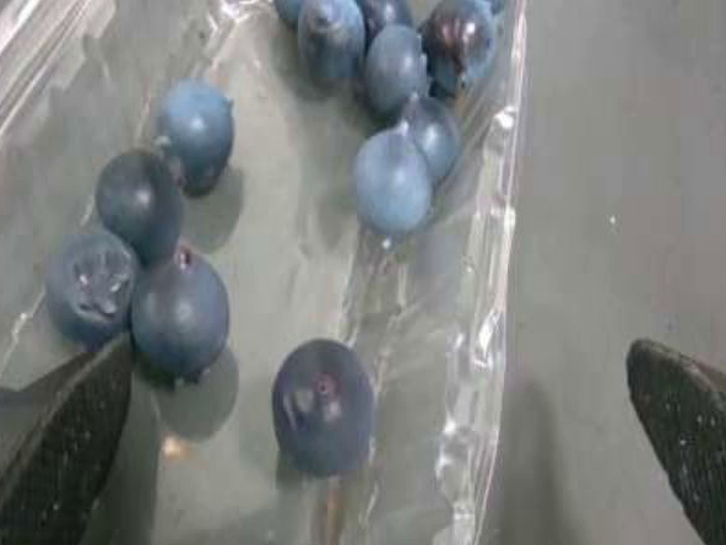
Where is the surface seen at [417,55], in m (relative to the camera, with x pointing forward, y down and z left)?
(0.174, -0.046, -0.015)

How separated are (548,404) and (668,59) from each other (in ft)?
0.46

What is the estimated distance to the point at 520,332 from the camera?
0.15 m

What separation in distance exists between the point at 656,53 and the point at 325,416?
18.4cm

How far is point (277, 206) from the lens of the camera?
0.16 meters

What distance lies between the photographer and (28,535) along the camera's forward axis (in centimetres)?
7.7

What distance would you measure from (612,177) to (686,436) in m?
0.10

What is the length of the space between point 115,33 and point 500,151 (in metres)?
0.12

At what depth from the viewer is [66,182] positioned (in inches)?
5.90

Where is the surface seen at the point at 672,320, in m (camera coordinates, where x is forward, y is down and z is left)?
(0.167, 0.010, -0.085)

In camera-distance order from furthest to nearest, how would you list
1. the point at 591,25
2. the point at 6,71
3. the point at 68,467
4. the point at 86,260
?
the point at 591,25, the point at 6,71, the point at 86,260, the point at 68,467

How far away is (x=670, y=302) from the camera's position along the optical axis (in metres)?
0.17

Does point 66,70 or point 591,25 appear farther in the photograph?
point 591,25

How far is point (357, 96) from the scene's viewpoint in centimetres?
18.5

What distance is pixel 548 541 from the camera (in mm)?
127

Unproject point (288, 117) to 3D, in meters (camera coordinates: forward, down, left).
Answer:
(0.176, -0.034, 0.022)

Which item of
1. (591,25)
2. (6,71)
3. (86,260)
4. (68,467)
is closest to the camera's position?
(68,467)

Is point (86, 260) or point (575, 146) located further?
point (575, 146)

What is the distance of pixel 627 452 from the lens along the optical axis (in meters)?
0.14

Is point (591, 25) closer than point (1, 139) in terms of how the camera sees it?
No

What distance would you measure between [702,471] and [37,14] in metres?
0.19

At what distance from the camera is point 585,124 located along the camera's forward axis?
0.661 ft

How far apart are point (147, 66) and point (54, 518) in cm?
11.7
